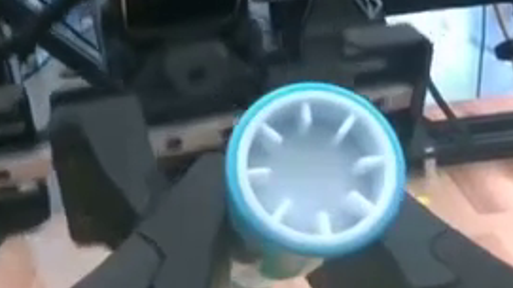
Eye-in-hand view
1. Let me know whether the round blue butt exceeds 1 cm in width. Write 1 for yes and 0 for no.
1
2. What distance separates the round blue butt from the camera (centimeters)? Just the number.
7.6
